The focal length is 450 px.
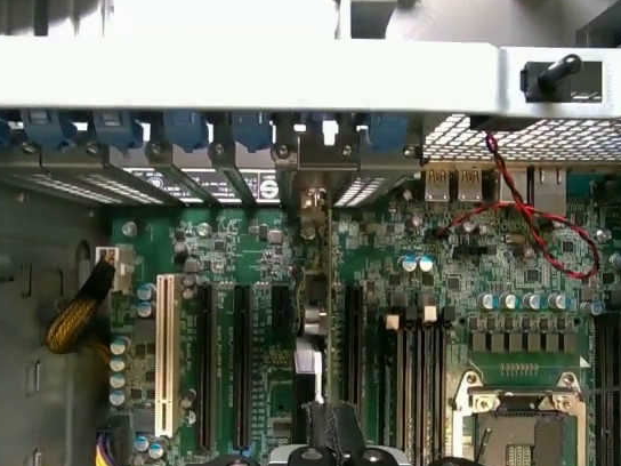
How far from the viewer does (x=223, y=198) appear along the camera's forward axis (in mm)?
238

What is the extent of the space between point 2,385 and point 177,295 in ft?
0.301

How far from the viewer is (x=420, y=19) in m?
0.282

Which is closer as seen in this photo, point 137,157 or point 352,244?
point 137,157

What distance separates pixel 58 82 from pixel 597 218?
27.8 centimetres

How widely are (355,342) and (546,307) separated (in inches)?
4.40

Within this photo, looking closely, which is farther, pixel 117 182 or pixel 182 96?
pixel 117 182

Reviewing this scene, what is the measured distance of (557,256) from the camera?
26.1cm

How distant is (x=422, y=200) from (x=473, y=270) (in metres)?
0.051

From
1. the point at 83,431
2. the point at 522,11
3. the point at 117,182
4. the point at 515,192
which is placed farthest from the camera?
the point at 522,11

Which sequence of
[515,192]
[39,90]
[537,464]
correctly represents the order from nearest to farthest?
[39,90] → [515,192] → [537,464]

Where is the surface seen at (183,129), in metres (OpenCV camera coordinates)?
(-0.038, -0.031, 0.133)

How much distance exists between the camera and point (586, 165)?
0.233 meters

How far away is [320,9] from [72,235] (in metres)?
0.195

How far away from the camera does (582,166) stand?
9.25 inches

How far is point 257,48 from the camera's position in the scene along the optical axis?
0.105 meters

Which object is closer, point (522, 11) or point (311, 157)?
point (311, 157)

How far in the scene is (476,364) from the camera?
0.255m

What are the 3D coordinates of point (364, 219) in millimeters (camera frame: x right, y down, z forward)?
(31, -7, 258)

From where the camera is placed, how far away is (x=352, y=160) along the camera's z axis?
148 millimetres

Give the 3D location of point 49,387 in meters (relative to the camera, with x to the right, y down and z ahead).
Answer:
(-0.119, 0.071, 0.197)

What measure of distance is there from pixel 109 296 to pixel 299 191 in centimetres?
13.2

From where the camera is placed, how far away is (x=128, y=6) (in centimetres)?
27.3
